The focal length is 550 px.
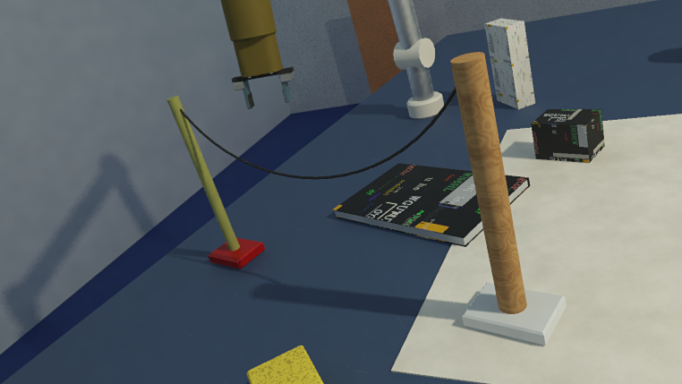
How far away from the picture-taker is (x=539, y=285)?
56.7cm

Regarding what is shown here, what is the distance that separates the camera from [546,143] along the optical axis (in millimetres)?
802

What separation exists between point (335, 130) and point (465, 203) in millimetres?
549

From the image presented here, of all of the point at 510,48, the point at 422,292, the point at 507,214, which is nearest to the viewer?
the point at 507,214

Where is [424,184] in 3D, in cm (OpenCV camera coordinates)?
(12.5, -1.1, 82.2)

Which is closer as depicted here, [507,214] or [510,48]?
[507,214]

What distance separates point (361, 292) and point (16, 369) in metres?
2.340

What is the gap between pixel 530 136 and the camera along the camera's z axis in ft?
2.976

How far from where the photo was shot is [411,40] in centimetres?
107.9

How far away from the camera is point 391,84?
1452 mm

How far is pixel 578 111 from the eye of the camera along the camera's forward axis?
794 millimetres

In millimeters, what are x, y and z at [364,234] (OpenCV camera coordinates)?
(33, 60, 768)

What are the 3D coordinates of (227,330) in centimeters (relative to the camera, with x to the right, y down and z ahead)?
(-13.3, 16.4, 65.3)

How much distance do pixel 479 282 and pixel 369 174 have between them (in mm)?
393

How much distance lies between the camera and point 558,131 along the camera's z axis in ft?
2.554

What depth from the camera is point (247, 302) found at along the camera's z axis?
0.695m

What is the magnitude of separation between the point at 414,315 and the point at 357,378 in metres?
0.097

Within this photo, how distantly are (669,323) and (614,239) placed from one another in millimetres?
141

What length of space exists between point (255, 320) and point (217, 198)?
195 mm

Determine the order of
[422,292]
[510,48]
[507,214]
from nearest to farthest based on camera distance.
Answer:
[507,214] < [422,292] < [510,48]

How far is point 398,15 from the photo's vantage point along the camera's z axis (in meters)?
1.060
